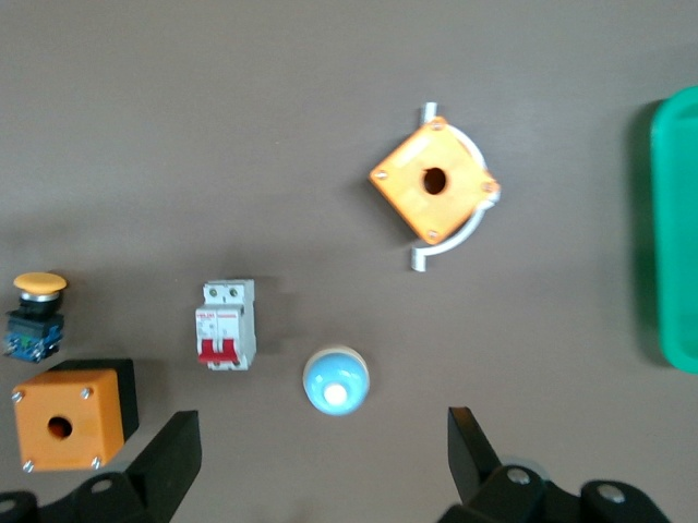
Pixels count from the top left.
- lens-to-point at (x=240, y=74) distance (inches): 15.0
- the point at (x=388, y=350)–the point at (x=240, y=74) distance (inches): 11.6
- the point at (x=364, y=147) z distance from camera (inches): 15.4
- Distance (the point at (x=364, y=147), the point at (x=215, y=132)) (inches): 5.5
- greater camera distance (the point at (x=558, y=224), the point at (x=231, y=332)): point at (x=558, y=224)
- 3D distance between the point at (x=231, y=332) and the point at (x=0, y=378) (inches): 10.5
- the point at (x=0, y=378) camera range (inches): 16.4
- depth of the point at (x=388, y=350) (inches): 16.5
